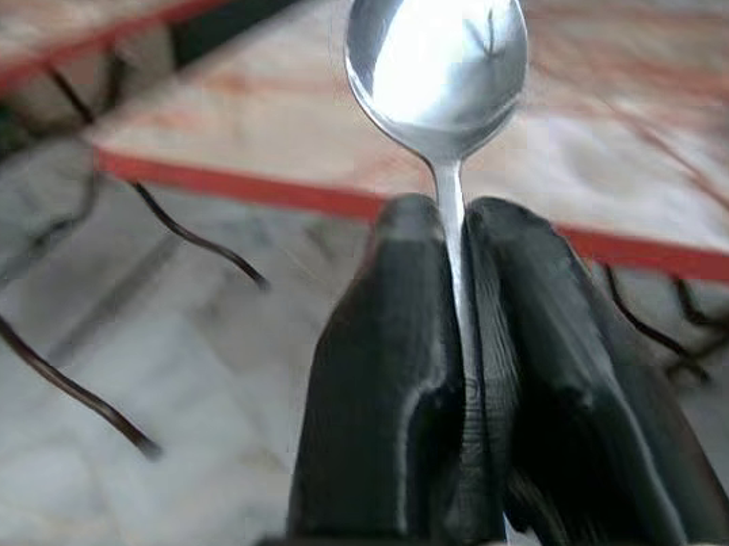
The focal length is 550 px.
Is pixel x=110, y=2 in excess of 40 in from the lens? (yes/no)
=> No.
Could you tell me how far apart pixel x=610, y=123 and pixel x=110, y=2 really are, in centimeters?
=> 46.3 cm.
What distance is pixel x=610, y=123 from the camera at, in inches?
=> 13.4 in.
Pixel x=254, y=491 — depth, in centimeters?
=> 88.1 cm.
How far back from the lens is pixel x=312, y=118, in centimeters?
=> 31.7 cm.
